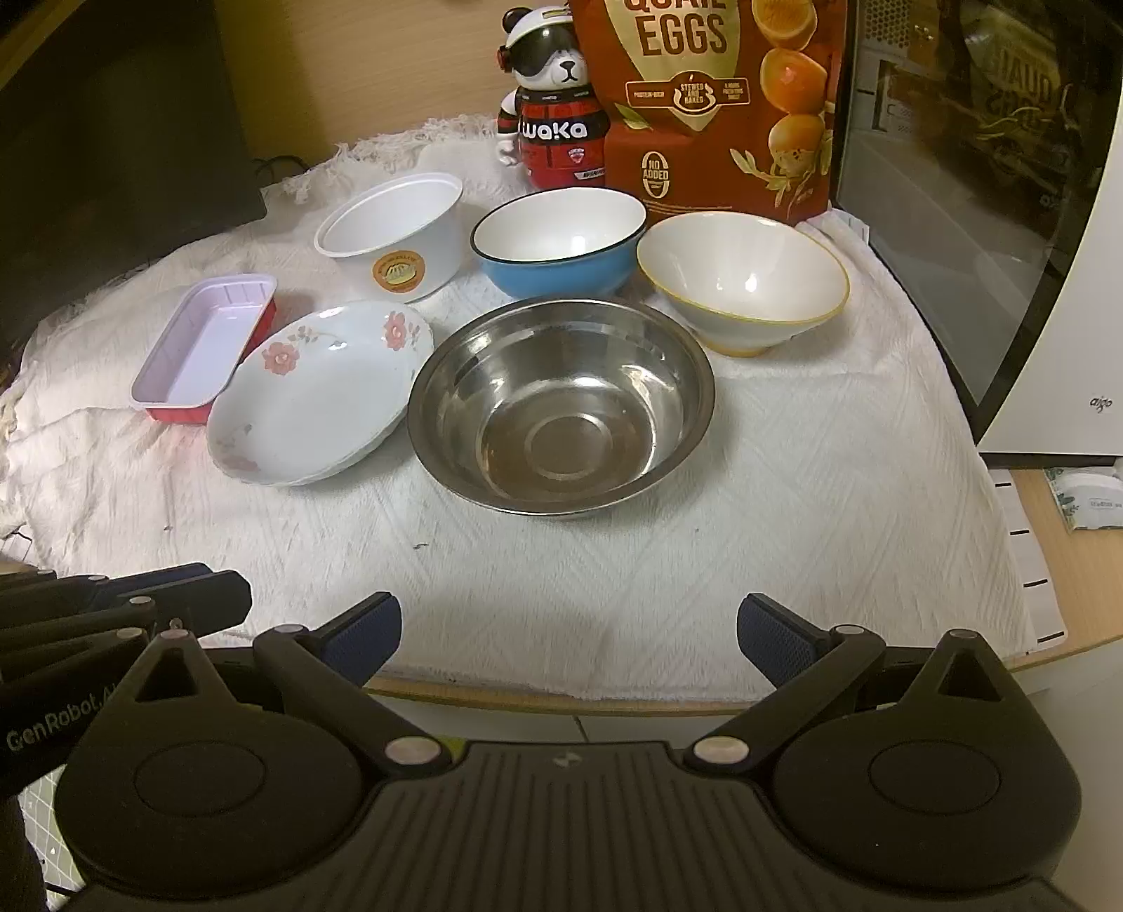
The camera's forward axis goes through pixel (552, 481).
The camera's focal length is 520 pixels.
how far is the bear figurine from the camera along each axis (x right, y down, z forward)? give three numbers in centimeters. (-1.2, -31.4, 40.4)
